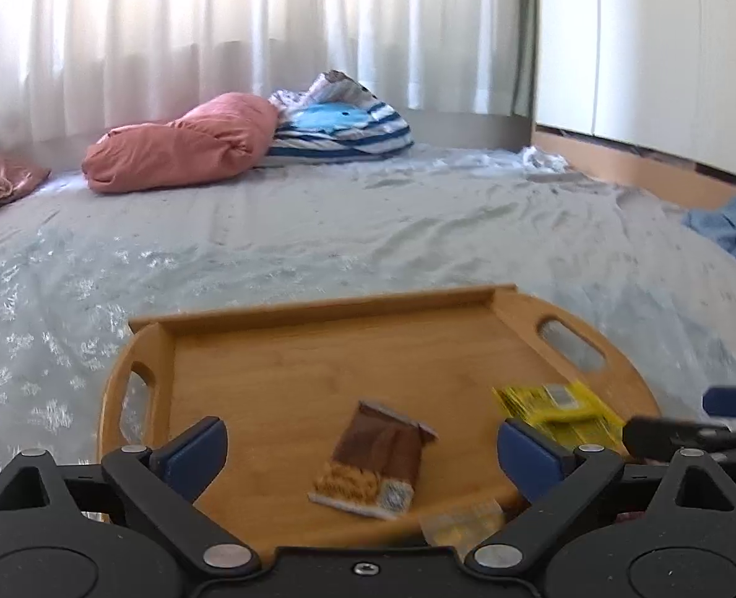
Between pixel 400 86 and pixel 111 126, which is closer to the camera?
pixel 111 126

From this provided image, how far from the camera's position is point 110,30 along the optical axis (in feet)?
4.05

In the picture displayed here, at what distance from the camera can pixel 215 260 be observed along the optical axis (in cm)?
54.5

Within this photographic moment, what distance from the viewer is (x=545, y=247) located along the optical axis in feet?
2.14

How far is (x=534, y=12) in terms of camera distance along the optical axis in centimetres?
152.1

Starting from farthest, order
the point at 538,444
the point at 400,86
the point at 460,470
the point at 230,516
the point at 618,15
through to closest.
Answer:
1. the point at 400,86
2. the point at 618,15
3. the point at 460,470
4. the point at 230,516
5. the point at 538,444

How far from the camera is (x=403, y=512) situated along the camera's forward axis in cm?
21.6

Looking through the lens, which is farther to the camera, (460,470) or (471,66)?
(471,66)

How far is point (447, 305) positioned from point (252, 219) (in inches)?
17.04

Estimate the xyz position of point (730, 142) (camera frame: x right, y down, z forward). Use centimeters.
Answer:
(91.3, -40.4, 85.0)

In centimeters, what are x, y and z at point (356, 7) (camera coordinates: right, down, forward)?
(-4.3, -107.7, 146.1)

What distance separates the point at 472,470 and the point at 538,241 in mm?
510

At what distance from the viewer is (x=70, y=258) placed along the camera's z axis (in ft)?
1.82

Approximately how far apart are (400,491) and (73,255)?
58.5 cm

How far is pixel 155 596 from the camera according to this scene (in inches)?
1.82

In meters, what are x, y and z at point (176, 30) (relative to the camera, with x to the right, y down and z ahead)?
(-0.667, -0.945, 1.322)

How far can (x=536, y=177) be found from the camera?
1140 millimetres

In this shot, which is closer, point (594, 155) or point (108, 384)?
point (108, 384)

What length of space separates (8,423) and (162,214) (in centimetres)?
59.9

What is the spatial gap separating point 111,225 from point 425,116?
1.32 meters

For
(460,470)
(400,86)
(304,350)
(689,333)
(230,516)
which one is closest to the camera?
(230,516)

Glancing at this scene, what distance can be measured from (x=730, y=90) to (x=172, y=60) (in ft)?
5.64

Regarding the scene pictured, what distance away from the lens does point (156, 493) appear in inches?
2.92
